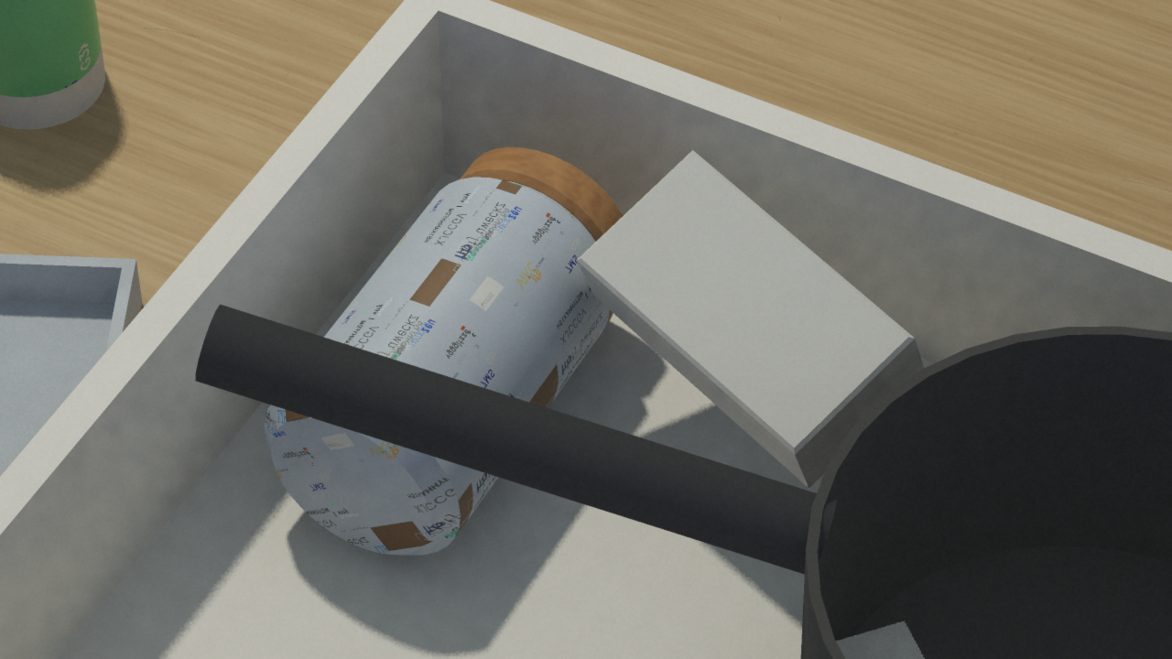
**Question:** Measure how far the spot at (1074, 542) and the block at (749, 315) are from each other. (in metres) Answer in JSON.
**Answer:** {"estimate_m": 0.122}

**Question:** how far away is the jar at (461, 319) from the spot at (656, 438)
(in metres) Answer in JSON.
**Answer:** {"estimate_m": 0.087}

**Question:** What's the spatial distance between the spot at (211, 655) and the spot at (685, 445) (metres)? Answer in JSON.
**Answer:** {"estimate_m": 0.160}

**Question:** Tell me the distance from the viewpoint to the spot at (685, 445). (in metres) Answer in JSON.
**Answer:** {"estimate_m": 1.000}

**Question:** Depth estimate for the jar at (461, 319), please. (in metres) Answer in JSON.
**Answer:** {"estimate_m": 0.947}

**Question:** i need the depth for the block at (749, 315)
(in metres) Answer in JSON.
**Answer:** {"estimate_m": 0.939}

**Question:** Estimate how far the spot at (106, 396) lies from the spot at (1121, 316) in the physical scene. (in metres) Answer in JSON.
**Answer:** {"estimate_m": 0.298}

**Question:** Distance of the spot at (1121, 316) from camera < 2.4 meters? Answer in JSON.
**Answer:** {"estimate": true}

